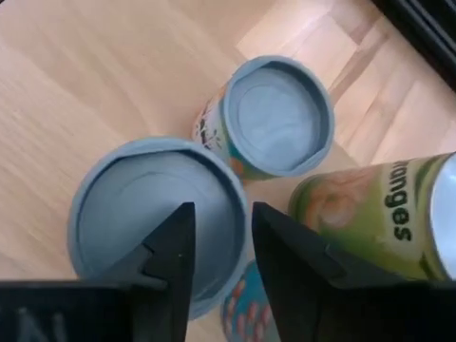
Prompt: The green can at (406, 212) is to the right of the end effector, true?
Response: Yes

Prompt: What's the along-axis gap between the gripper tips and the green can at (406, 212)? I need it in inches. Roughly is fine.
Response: Roughly 1 inch.

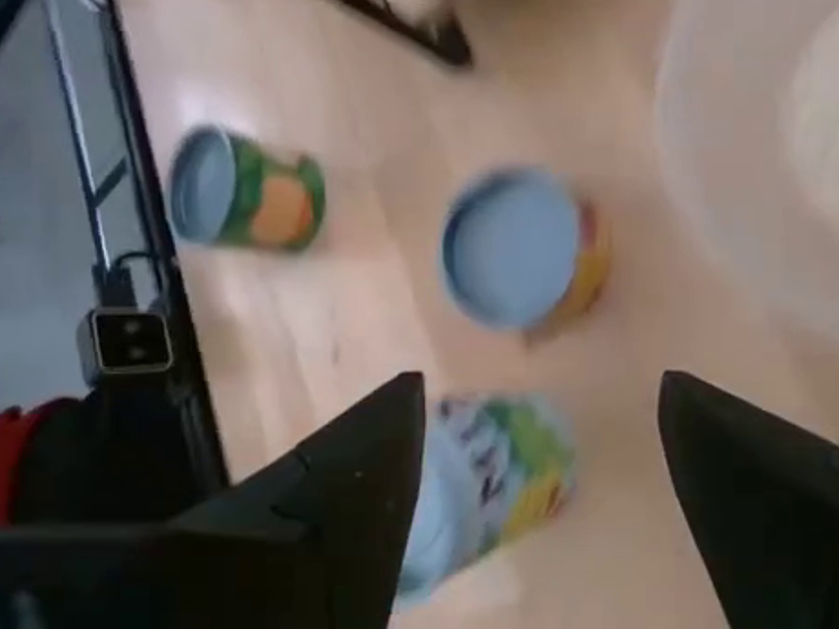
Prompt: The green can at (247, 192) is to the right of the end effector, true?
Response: No

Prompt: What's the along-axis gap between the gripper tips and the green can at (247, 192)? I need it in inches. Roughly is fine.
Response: Roughly 8 inches.

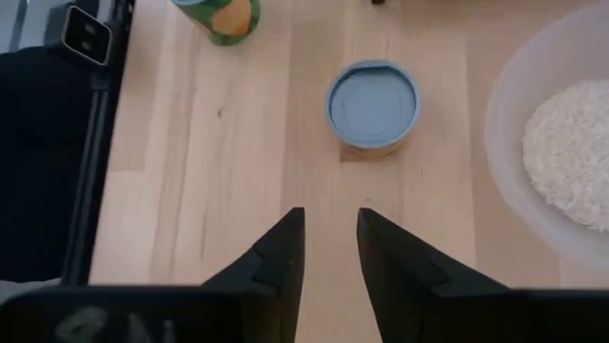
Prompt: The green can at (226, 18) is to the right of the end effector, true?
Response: No

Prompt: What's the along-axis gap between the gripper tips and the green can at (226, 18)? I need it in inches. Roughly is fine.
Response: Roughly 8 inches.

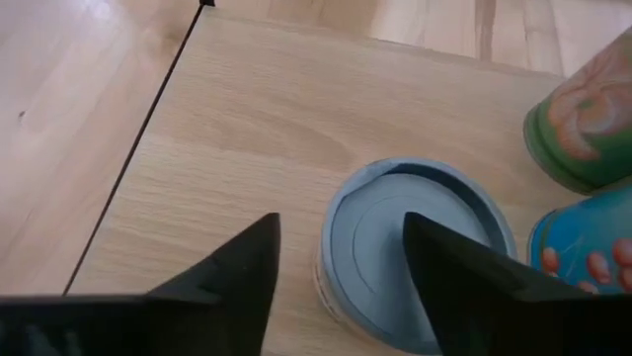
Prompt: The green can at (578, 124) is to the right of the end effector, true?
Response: Yes

